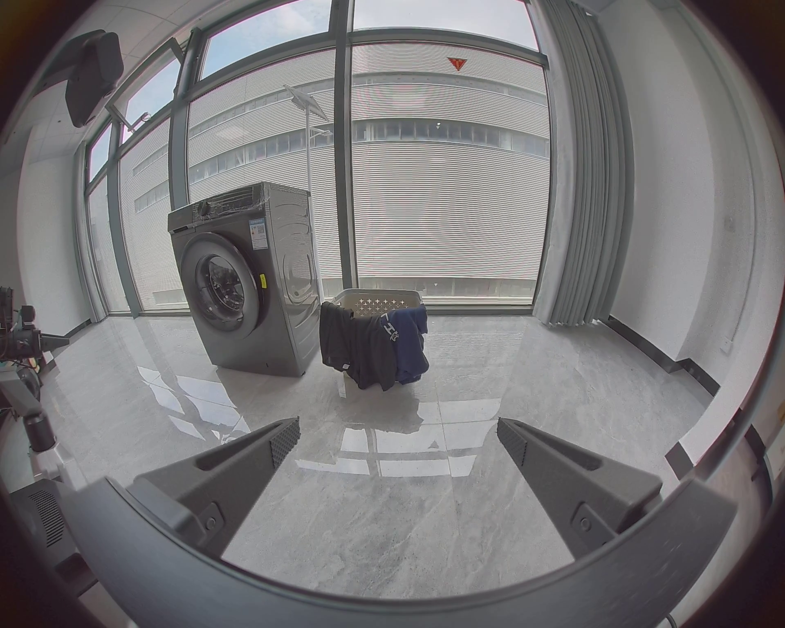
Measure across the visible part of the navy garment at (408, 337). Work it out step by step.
Actual size: about 27.5 cm
Endpoints: (401, 308), (420, 378)
Size in pixels = sqrt((420 - 401)^2 + (378 - 308)^2) = 73 px
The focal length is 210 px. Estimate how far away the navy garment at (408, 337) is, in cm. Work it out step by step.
Distance = focal length * actual size / size in pixels = 210 * 27.5 / 73 = 79.1 cm
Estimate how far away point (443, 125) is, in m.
1.075
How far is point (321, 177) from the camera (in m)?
1.212
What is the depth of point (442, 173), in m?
1.224
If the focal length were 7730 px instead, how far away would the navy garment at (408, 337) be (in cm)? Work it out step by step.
Distance = focal length * actual size / size in pixels = 7730 * 27.5 / 73 = 2912.0 cm
